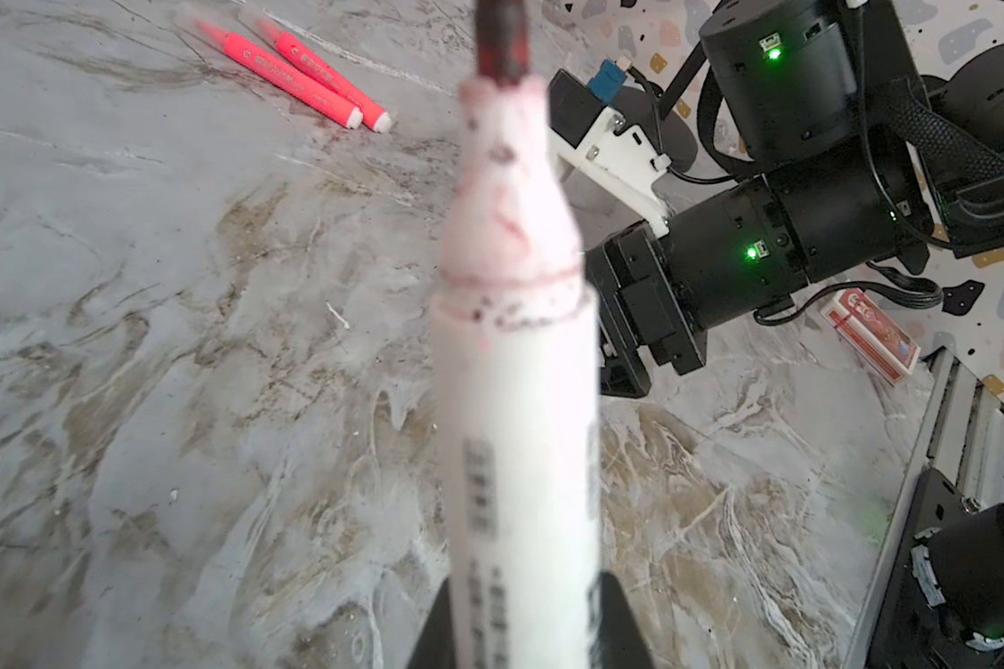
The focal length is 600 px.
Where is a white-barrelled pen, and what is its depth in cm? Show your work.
Pixel: (536, 514)
Edges: (436, 378), (597, 370)
Apparent size = sqrt((597 - 436)^2 + (378 - 370)^2) = 161 px
Actual size: about 1.4 cm
Distance from the camera = focal length * actual size / apparent size = 600 * 1.4 / 161 = 5.2 cm
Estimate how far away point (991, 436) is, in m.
0.578
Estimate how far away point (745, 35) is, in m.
0.238
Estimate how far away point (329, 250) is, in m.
0.347
